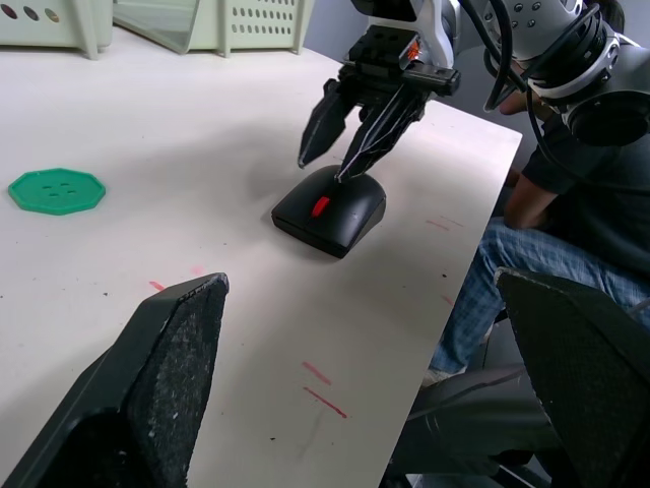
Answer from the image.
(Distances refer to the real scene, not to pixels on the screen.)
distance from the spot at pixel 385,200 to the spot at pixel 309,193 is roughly 7.2 cm
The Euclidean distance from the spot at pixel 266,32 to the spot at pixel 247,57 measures 6.6 cm.
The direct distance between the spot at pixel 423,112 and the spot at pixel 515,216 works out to 79.6 cm.
